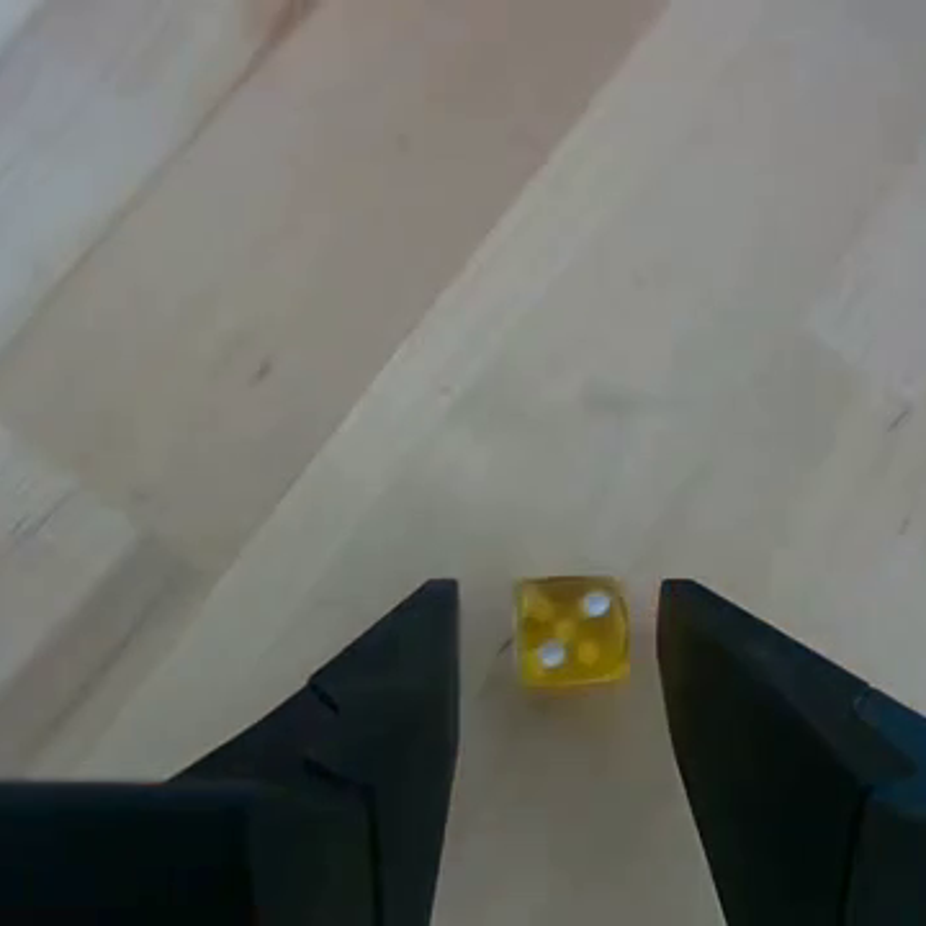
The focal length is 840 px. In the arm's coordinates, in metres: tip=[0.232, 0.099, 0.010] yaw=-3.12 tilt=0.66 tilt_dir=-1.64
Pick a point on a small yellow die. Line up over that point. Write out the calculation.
Small yellow die: pixel (567, 634)
Spot straight below the gripper: (545, 623)
Gap right in the picture ≈ 0.003 m
Gap up in the picture ≈ -0.001 m
Picture right, in the arm's axes = (cos(yaw), sin(yaw)) = (cos(-3.12), sin(-3.12)) = (-1.000, -0.022)
Picture up, in the arm's axes = (-sin(yaw), cos(yaw)) = (0.022, -1.000)
Move = gap right · picture right + gap up · picture up = 0.003 · (-1.000, -0.022) + (-0.001) · (0.022, -1.000) = (-0.003, 0.001) m
New position = tip + move = (0.232, 0.099) + (-0.003, 0.001) = (0.229, 0.100) m
Length of the move = √((-0.003)² + 0.001²) = 0.003 m
Lined up already (within 0.02 m)? 0.003 < 0.02, so yes
